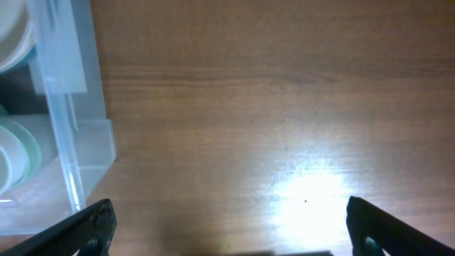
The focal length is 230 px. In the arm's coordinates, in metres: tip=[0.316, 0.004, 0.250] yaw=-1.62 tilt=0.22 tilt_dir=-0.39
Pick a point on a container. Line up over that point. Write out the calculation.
Container: at (51, 89)
Where the gripper would land: (213, 112)
Offset right in the picture: about -0.144 m
Offset up in the picture: about 0.043 m
Picture right, in the arm's axes = (cos(yaw), sin(yaw)) = (cos(-1.62), sin(-1.62)) = (-0.049, -0.999)
Picture up, in the arm's axes = (-sin(yaw), cos(yaw)) = (0.999, -0.049)
Move = offset right * picture right + offset up * picture up = -0.144 * (-0.049, -0.999) + 0.043 * (0.999, -0.049) = (0.050, 0.142) m
Goal = tip + move = (0.316, 0.004) + (0.050, 0.142) = (0.366, 0.146) m
Distance to move = sqrt(0.050^2 + 0.142^2) = 0.151 m
Lined up before moving (within 0.02 m)? 0.151 >= 0.02, so no
